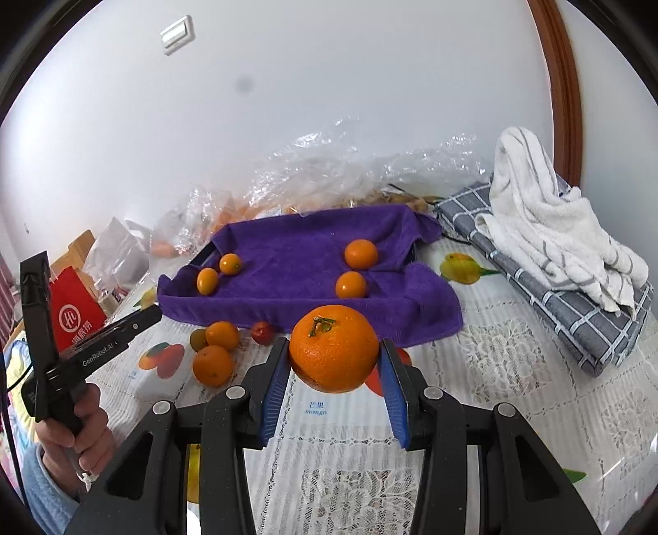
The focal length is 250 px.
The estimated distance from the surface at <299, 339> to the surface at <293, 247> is 29 cm.
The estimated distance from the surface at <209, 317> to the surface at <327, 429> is 19 cm.
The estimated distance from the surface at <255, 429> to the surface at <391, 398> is 5 cm.
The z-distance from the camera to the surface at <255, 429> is 6 cm.
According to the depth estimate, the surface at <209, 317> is 27 cm from the camera.
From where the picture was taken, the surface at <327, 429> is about 17 cm away.
